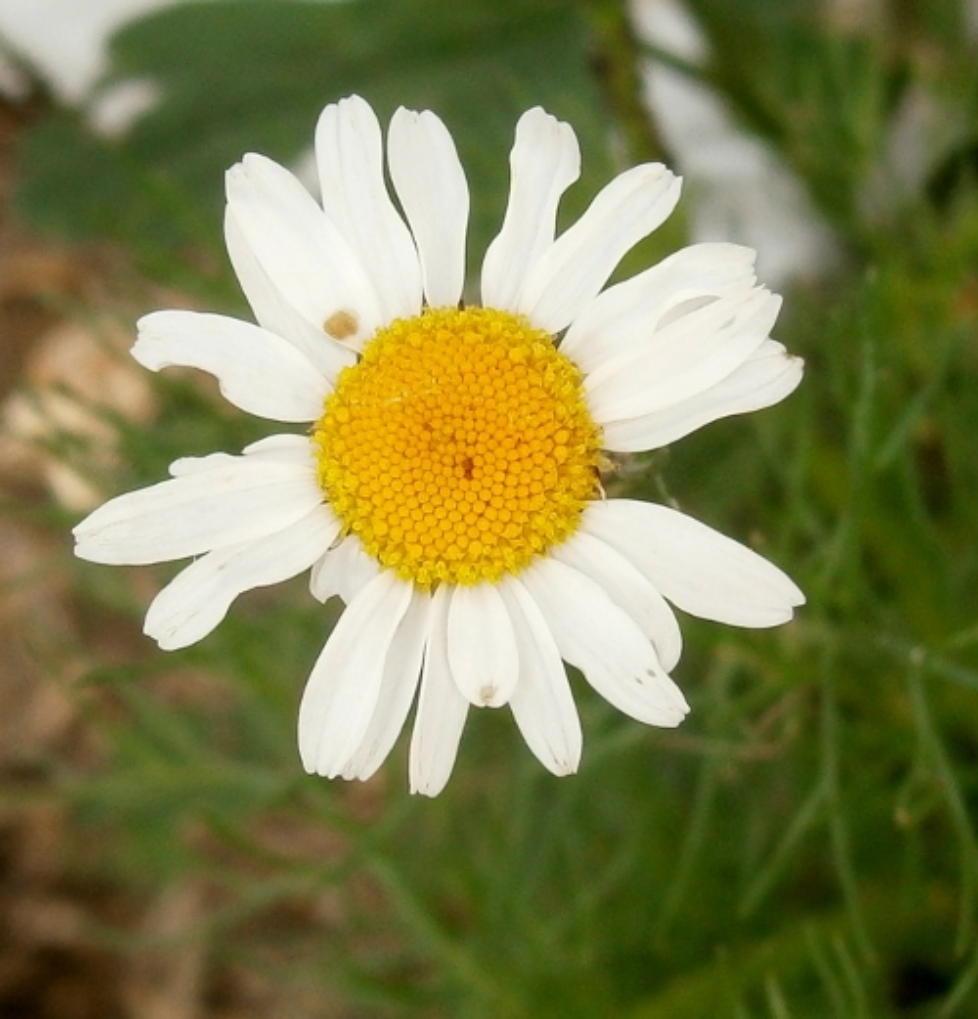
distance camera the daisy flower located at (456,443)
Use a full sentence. Looking through the camera, the daisy flower located at (456,443) is about 10.9 centimeters away.
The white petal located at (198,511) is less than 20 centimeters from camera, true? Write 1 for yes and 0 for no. 1
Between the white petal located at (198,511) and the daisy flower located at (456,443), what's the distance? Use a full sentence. Taking depth into account, the white petal located at (198,511) and the daisy flower located at (456,443) are 1.4 centimeters apart.
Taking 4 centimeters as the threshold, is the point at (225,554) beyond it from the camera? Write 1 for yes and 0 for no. 1
